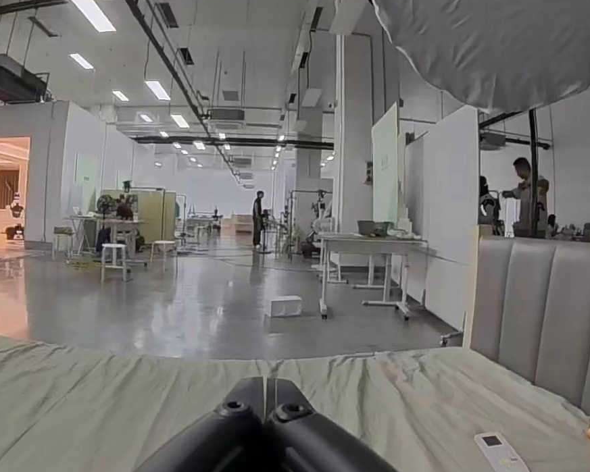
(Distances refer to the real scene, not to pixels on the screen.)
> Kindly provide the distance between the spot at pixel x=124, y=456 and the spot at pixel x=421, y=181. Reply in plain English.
The direct distance between the spot at pixel x=124, y=456 and the spot at pixel x=421, y=181 works out to 12.2 ft.
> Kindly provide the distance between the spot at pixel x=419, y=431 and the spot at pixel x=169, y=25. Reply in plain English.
The direct distance between the spot at pixel x=419, y=431 and the spot at pixel x=169, y=25 works out to 26.1 ft.
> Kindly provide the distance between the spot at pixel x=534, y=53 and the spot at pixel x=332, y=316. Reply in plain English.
The direct distance between the spot at pixel x=534, y=53 and the spot at pixel x=332, y=316 works out to 9.3 ft.
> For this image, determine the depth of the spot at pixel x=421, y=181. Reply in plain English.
From the lens, the spot at pixel x=421, y=181 is about 12.3 ft away.
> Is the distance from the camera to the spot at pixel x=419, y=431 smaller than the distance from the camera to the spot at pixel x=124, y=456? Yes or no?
no
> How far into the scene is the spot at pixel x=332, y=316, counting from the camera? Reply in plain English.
As far as I can tell, the spot at pixel x=332, y=316 is 11.3 ft from the camera.
